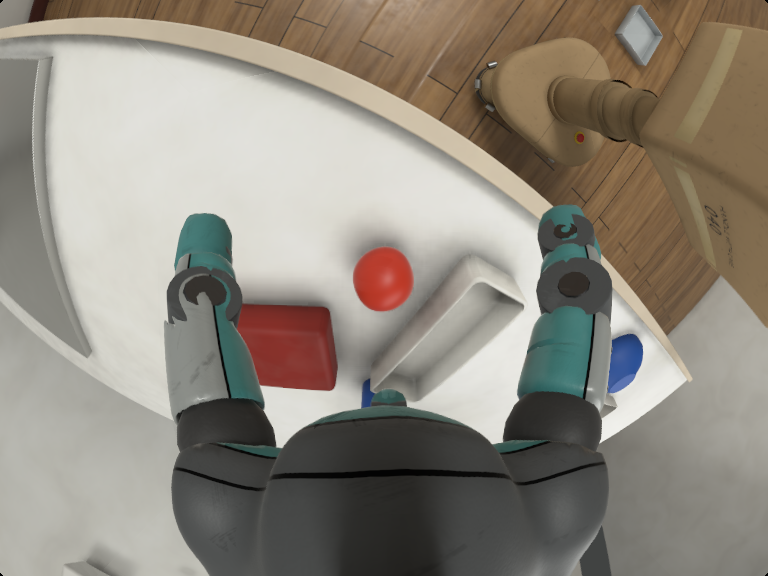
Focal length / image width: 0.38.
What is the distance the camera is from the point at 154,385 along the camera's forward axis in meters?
0.490

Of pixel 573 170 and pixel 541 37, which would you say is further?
pixel 573 170

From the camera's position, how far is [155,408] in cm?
57.9

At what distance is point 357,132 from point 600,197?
1493 millimetres

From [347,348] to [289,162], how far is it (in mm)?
247

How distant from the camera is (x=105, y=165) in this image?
0.199 m

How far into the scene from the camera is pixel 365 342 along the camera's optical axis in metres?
0.371

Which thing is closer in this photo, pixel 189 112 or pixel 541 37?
pixel 189 112

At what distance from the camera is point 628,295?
1.007ft

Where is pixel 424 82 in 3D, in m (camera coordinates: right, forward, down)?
(0.151, 0.880, -0.768)

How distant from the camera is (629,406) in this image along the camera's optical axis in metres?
0.619

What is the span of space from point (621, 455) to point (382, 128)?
3.438 m

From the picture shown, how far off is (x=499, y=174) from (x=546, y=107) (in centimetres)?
80.5

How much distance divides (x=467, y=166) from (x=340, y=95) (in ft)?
0.382

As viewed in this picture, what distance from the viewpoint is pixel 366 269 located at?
0.835 ft

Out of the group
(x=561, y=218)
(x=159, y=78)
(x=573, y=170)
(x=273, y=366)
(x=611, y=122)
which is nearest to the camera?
(x=561, y=218)

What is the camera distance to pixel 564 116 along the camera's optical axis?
656 millimetres

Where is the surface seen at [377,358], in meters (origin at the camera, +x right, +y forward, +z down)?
(-0.009, 0.383, 0.096)

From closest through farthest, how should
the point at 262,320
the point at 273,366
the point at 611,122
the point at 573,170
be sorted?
the point at 262,320 → the point at 273,366 → the point at 611,122 → the point at 573,170

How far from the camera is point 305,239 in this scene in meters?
0.276

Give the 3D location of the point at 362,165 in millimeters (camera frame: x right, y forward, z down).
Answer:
(-18, 231, -105)

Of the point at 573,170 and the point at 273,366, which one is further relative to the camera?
the point at 573,170

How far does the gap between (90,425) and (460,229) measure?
1.394 metres
